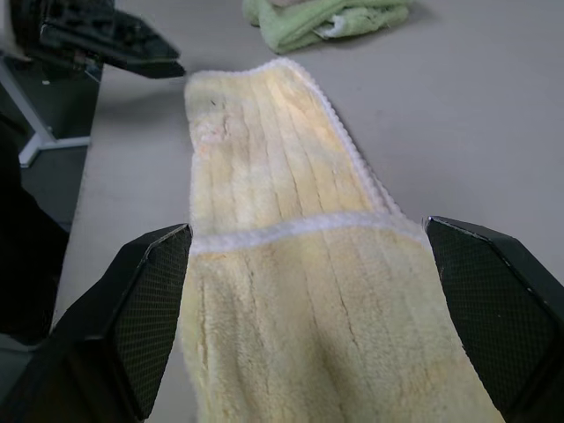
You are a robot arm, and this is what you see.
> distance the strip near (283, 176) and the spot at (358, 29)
9.3 inches
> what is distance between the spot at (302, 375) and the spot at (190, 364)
1.9 inches
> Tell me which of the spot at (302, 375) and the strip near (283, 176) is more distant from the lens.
the strip near (283, 176)
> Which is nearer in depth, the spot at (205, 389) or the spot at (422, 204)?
the spot at (205, 389)
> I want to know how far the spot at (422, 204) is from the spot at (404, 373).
4.0 inches
